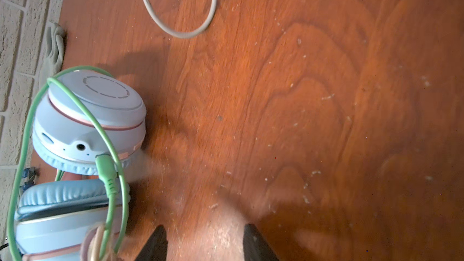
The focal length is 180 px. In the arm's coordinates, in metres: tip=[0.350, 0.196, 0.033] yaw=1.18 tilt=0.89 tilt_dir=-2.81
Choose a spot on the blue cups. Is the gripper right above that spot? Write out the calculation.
Blue cups: pixel (109, 101)
Spot straight below the gripper: (229, 221)
Offset right in the image ≈ -0.067 m
Offset up in the image ≈ 0.074 m
Image right, in the arm's axes = (cos(yaw), sin(yaw)) = (cos(1.18), sin(1.18)) = (0.381, 0.925)
Image up, in the arm's axes = (-sin(yaw), cos(yaw)) = (-0.925, 0.381)
Move = offset right × image right + offset up × image up = -0.067 × (0.381, 0.925) + 0.074 × (-0.925, 0.381) = (-0.094, -0.034) m
Goal = tip + move = (0.350, 0.196) + (-0.094, -0.034) = (0.256, 0.162) m
Length of the move = √((-0.094)² + (-0.034)²) = 0.100 m
Lined up (within 0.02 m)? 0.100 ≥ 0.02, so no
